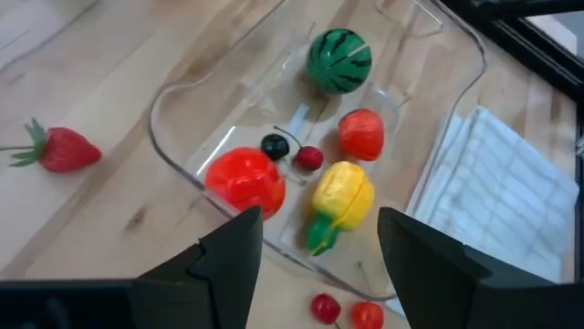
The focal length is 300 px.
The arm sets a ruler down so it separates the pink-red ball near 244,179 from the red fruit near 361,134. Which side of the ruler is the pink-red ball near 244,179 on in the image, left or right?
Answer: left
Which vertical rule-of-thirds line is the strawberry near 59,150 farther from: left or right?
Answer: right
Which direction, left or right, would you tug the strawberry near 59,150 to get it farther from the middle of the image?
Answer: left
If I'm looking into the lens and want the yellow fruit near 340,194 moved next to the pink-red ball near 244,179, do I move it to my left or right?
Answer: right
